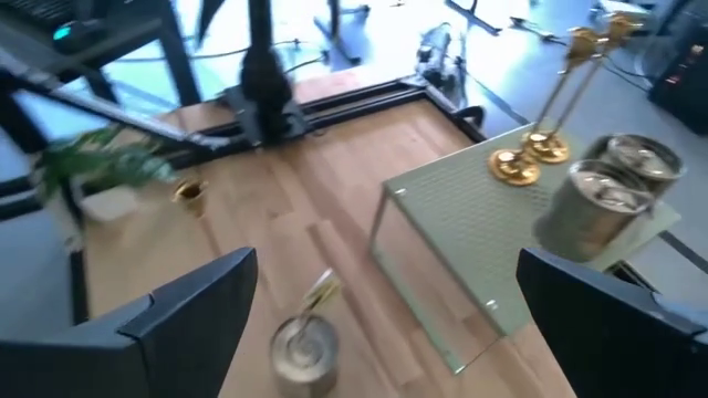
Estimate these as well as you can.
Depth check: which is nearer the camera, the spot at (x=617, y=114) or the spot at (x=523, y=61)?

The spot at (x=617, y=114) is in front.

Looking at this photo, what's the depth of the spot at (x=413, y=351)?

About 19.0 inches from the camera.

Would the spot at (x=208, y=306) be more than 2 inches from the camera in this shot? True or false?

true

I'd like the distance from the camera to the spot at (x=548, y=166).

It's about 20.1 inches away.

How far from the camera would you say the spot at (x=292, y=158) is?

Roughly 27.6 inches.

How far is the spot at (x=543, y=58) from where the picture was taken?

Around 112.9 inches.

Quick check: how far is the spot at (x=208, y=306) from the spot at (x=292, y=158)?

approx 25.2 inches

